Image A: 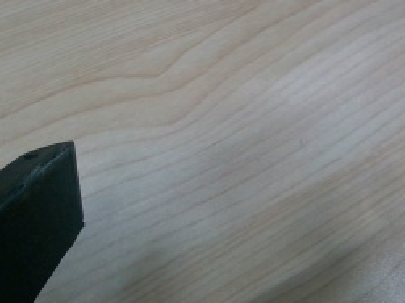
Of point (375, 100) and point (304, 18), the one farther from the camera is point (304, 18).
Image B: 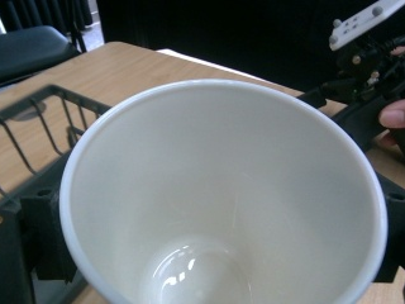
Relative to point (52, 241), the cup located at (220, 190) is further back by 0.038 metres.
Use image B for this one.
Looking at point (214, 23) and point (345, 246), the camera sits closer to point (345, 246).
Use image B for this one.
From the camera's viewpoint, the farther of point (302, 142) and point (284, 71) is point (284, 71).
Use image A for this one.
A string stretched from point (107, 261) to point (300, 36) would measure 0.124 metres.
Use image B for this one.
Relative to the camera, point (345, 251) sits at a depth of 0.069 metres.
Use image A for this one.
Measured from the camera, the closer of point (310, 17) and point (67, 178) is point (67, 178).
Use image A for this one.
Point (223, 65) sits 0.153 metres from the camera.
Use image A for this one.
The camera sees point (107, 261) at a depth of 0.121 metres.
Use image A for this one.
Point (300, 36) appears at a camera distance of 0.156 metres.
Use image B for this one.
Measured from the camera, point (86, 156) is 0.067 metres away.
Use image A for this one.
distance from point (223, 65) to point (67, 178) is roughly 0.093 metres
